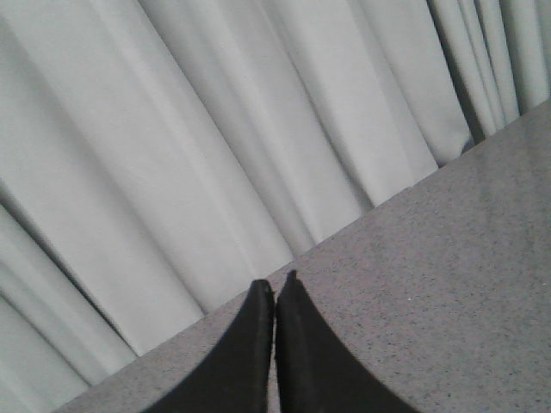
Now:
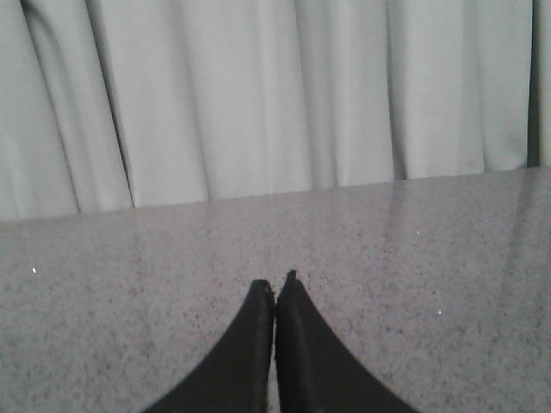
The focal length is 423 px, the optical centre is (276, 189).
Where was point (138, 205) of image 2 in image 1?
[141, 353]
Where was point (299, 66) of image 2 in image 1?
[234, 162]
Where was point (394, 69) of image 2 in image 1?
[321, 115]
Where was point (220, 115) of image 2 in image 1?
[179, 233]
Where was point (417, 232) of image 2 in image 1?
[411, 296]
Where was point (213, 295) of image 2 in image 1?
out of view
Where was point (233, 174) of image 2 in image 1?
[215, 276]
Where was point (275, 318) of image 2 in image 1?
on the gripper
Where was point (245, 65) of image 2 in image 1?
[183, 183]
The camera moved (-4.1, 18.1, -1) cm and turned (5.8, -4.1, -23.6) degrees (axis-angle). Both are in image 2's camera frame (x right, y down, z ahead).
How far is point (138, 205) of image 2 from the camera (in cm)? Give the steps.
In image 1: (141, 353)
Lens distortion: small
Without the rotation = (141, 353) rotated by (-5.8, 4.1, 23.6) degrees = (105, 334)
Shift in y = 334 - 205 = 129 px
Pixels from centre = 334 - 189 = 145 px
Depth = (focal length × move down - pixels from centre × move ahead) / shift = (423 × 18.1 - 145 × (-1)) / 129 = (7656.3 - (-145)) / 129 = 7801.3 / 129 = 60.5 cm
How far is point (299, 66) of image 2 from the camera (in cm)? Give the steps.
In image 1: (234, 162)
Lens distortion: small
Without the rotation = (234, 162) rotated by (-5.8, 4.1, 23.6) degrees = (269, 195)
Shift in y = 195 - 66 = 129 px
Pixels from centre = 195 - 189 = 6 px
Depth = (focal length × move down - pixels from centre × move ahead) / shift = (423 × 18.1 - 6 × (-1)) / 129 = (7656.3 - (-6)) / 129 = 7662.3 / 129 = 59.4 cm
